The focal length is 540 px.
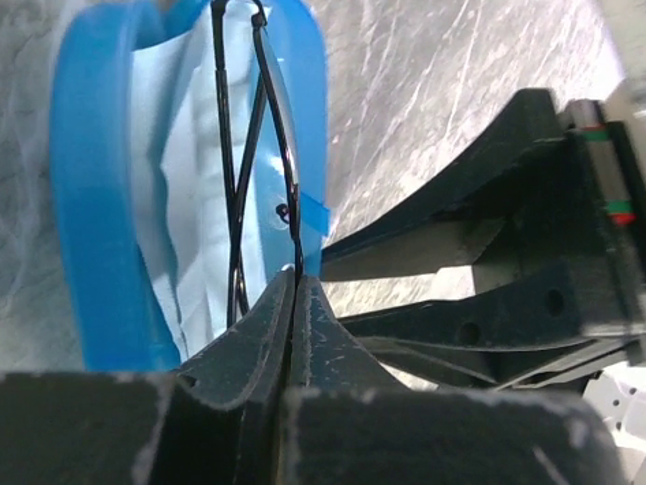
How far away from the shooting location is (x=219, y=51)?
5.35 inches

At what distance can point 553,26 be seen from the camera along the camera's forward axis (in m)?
0.437

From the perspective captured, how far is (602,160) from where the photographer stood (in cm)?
15.0

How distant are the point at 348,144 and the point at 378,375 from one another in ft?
0.584

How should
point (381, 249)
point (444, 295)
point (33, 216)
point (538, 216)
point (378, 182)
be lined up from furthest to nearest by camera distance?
point (444, 295) → point (378, 182) → point (381, 249) → point (538, 216) → point (33, 216)

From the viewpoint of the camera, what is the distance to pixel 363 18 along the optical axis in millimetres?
220

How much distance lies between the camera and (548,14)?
0.412 m

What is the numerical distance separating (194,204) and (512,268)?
117mm

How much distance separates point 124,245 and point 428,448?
0.380 ft

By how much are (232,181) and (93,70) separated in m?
0.048

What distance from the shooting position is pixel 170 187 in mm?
141

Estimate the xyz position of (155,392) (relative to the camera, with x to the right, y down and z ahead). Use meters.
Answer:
(-0.011, 0.010, 0.035)

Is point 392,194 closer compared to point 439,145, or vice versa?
point 392,194

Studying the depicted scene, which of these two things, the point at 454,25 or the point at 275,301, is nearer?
the point at 275,301

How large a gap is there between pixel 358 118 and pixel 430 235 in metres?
0.075

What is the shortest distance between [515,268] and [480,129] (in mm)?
215

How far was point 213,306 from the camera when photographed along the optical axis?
6.46 inches

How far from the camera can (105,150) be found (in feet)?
0.387

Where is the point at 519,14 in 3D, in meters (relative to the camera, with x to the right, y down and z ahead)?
(0.137, -0.158, 0.364)

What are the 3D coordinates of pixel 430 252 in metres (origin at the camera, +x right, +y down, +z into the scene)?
(0.043, 0.004, 0.214)

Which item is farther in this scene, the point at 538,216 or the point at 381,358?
the point at 381,358

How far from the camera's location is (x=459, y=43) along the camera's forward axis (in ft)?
0.996

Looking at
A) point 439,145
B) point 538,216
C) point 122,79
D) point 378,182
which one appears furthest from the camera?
point 439,145
